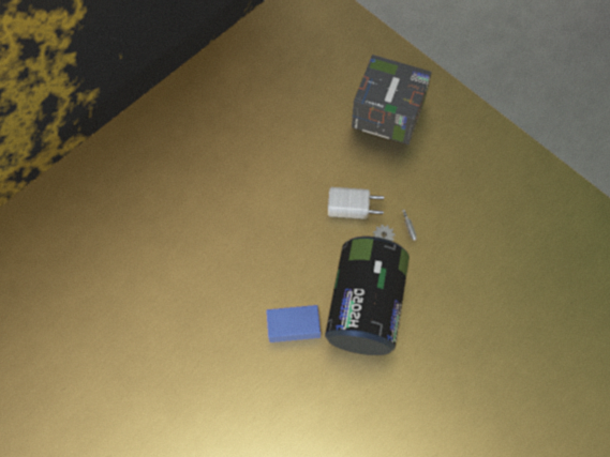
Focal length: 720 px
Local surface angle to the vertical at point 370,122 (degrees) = 0
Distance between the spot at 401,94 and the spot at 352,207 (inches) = 6
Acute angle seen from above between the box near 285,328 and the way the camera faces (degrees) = 87
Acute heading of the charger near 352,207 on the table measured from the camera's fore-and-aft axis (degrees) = 83
